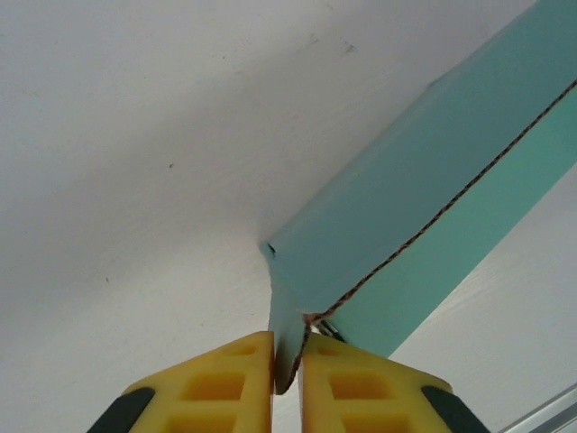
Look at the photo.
* **3D distance between point (49, 311) and point (287, 31):** 21.0 centimeters.
* **point (97, 202) depth value:** 19.8 centimeters.
* **depth of point (146, 180):** 20.0 centimeters.
* **lens-to-point (49, 311) distance:** 19.5 centimeters.
